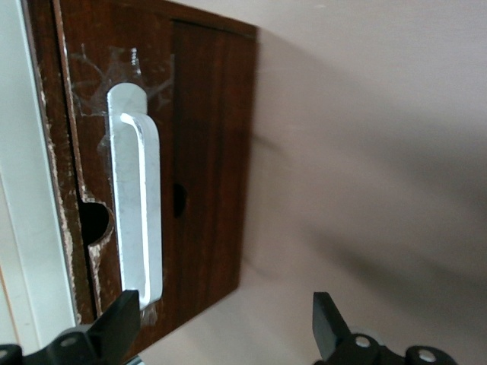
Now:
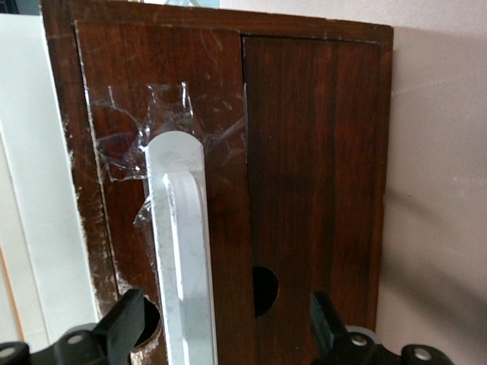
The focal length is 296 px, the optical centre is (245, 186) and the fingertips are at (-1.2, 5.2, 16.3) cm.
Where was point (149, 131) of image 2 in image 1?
[110, 81]
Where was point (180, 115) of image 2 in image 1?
[131, 71]
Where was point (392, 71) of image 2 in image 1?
[256, 57]
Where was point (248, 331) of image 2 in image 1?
[169, 228]
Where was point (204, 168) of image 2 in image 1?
[147, 111]
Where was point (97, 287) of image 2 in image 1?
[63, 199]
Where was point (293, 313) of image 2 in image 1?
[196, 217]
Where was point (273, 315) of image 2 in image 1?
[184, 217]
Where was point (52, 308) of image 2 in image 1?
[21, 220]
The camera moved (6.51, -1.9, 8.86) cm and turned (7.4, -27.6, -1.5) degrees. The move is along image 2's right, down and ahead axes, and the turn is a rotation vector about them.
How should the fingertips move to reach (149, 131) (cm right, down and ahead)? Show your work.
In image 1: (110, 81)
Lens distortion: small
With the camera's turn undone = (110, 81) rotated by (-7.4, 27.6, 1.5) degrees = (265, 129)
Disparity in x = 265 - 149 = 116 px
Pixels from centre = 265 - 245 = 20 px
Depth = (focal length · move right - pixels from centre · move ahead) / disparity = (296 · 6.51 - 20 · 8.86) / 116 = (1926.96 - 177.2) / 116 = 1749.76 / 116 = 15.1 cm
Right of the camera = (x - centre x) · depth / focal length = (149 - 245) · 15.1 / 296 = -4.9 cm
Down from the camera = (y - centre y) · depth / focal length = (131 - 186) · 15.1 / 296 = -2.8 cm
From the fingertips = (right, down, depth) - fingertips = (-4.9, -2.8, 15.1) - (-1.2, 5.2, 16.3) = (-3.7, -8.0, -1.2) cm
Is that point where the fingertips would close? no
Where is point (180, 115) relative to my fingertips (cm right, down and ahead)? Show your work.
In image 1: (131, 71)
Lens distortion: small
With the camera's turn undone = (131, 71) rotated by (-7.4, 27.6, 1.5) degrees = (283, 118)
Disparity in x = 283 - 180 = 103 px
Pixels from centre = 283 - 245 = 38 px
Depth = (focal length · move right - pixels from centre · move ahead) / disparity = (296 · 6.51 - 38 · 8.86) / 103 = (1926.96 - 336.68) / 103 = 1590.28 / 103 = 15.4 cm
Right of the camera = (x - centre x) · depth / focal length = (180 - 245) · 15.4 / 296 = -3.4 cm
Down from the camera = (y - centre y) · depth / focal length = (115 - 186) · 15.4 / 296 = -3.7 cm
From the fingertips = (right, down, depth) - fingertips = (-3.4, -3.7, 15.4) - (-1.2, 5.2, 16.3) = (-2.2, -8.9, -0.9) cm
Is that point where the fingertips would close? no
